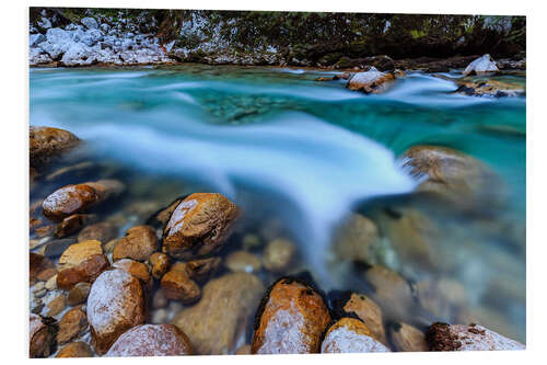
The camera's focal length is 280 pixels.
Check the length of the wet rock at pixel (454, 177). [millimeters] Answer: ~700 mm
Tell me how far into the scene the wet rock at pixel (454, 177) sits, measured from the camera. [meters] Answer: ~1.776 m
